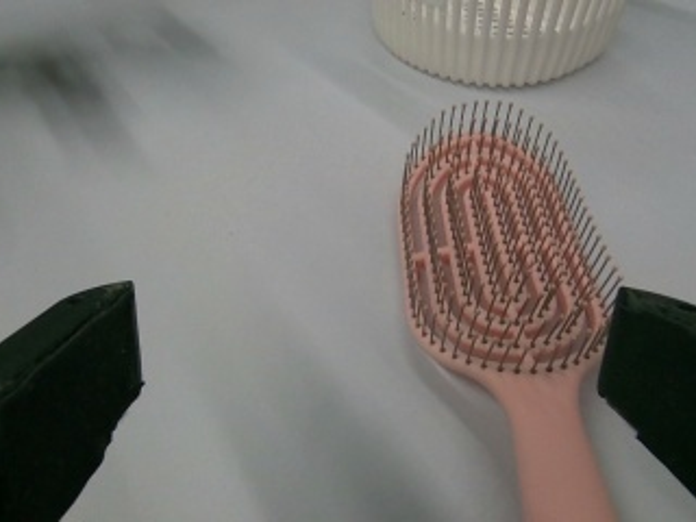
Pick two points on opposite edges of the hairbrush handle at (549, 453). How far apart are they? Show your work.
Actual size ≈ 2.0 cm
Edge pixels: (518, 461), (590, 444)
Size in pixels = √((590 − 518)² + (461 − 444)²) = 74 px
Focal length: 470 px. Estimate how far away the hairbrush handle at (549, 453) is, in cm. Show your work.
Distance from the camera = focal length × actual size / size in pixels = 470 × 2.0 / 74 = 12.7 cm
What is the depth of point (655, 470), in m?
0.14
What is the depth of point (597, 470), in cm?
12.6
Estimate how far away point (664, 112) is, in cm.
23.8
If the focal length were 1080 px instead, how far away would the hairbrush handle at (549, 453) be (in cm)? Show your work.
Distance from the camera = focal length × actual size / size in pixels = 1080 × 2.0 / 74 = 29.2 cm
